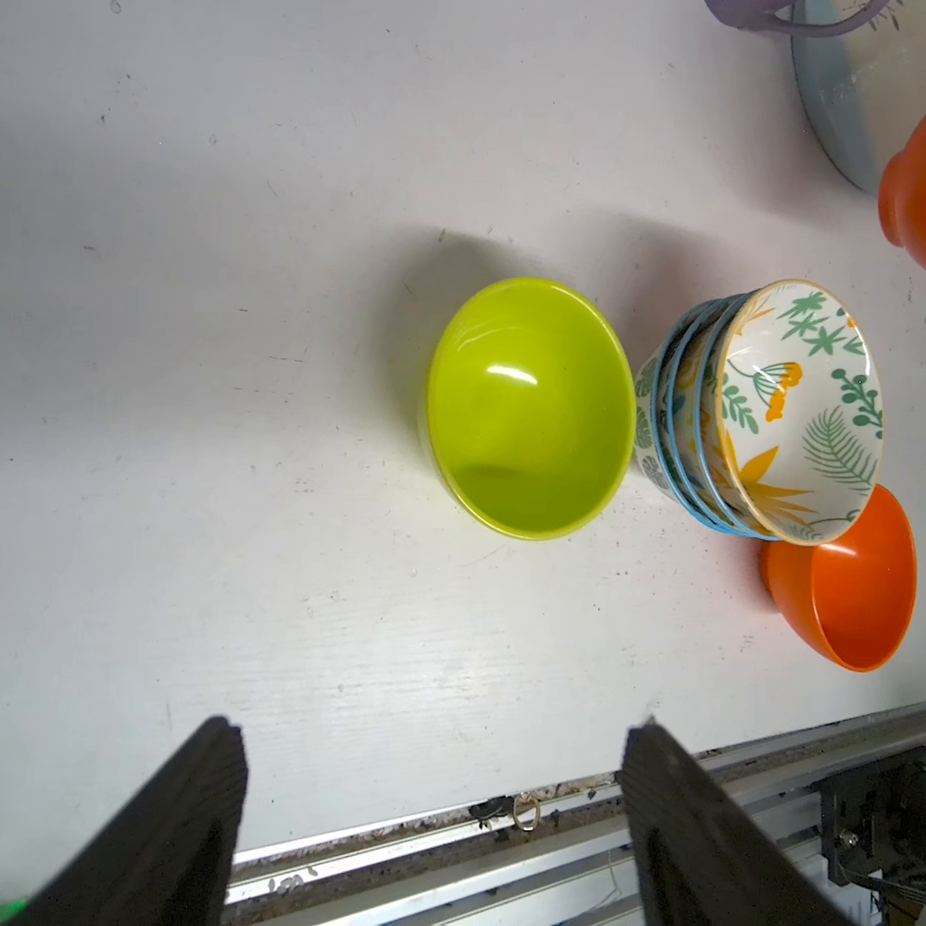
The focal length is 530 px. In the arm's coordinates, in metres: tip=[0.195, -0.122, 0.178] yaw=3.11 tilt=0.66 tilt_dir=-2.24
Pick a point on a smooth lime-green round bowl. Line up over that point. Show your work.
Smooth lime-green round bowl: at (529, 379)
Where the gripper would land: (292, 578)
Offset right in the picture ~ 0.118 m
Offset up in the picture ~ 0.091 m
Picture right, in the arm's axes = (cos(yaw), sin(yaw)) = (cos(3.11), sin(3.11)) = (-1.000, 0.032)
Picture up, in the arm's axes = (-sin(yaw), cos(yaw)) = (-0.032, -1.000)
Move = offset right * picture right + offset up * picture up = 0.118 * (-1.000, 0.032) + 0.091 * (-0.032, -1.000) = (-0.121, -0.087) m
Goal = tip + move = (0.195, -0.122) + (-0.121, -0.087) = (0.074, -0.209) m
Length of the move = sqrt((-0.121)**2 + (-0.087)**2) = 0.149 m
Lined up already (within 0.02 m)? 0.149 >= 0.02, so no
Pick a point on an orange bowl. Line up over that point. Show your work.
Orange bowl: at (842, 587)
Where the gripper would land: (292, 578)
Offset right in the picture ~ 0.369 m
Offset up in the picture ~ -0.032 m
Picture right, in the arm's axes = (cos(yaw), sin(yaw)) = (cos(3.11), sin(3.11)) = (-1.000, 0.032)
Picture up, in the arm's axes = (-sin(yaw), cos(yaw)) = (-0.032, -1.000)
Move = offset right * picture right + offset up * picture up = 0.369 * (-1.000, 0.032) + (-0.032) * (-0.032, -1.000) = (-0.368, 0.044) m
Goal = tip + move = (0.195, -0.122) + (-0.368, 0.044) = (-0.173, -0.078) m
Length of the move = sqrt((-0.368)**2 + 0.044**2) = 0.371 m
Lined up already (within 0.02 m)? 0.371 >= 0.02, so no
